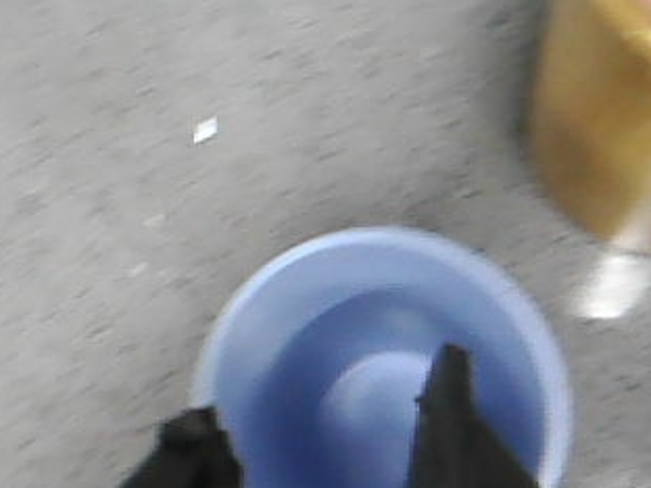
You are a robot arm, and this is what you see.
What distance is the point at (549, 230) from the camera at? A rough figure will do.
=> 13 inches
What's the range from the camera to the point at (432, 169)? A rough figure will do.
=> 13 inches
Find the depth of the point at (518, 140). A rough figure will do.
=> 13 inches
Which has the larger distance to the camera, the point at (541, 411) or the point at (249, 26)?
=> the point at (249, 26)
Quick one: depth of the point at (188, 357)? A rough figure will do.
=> 13 inches
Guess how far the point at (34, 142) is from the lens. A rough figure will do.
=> 14 inches
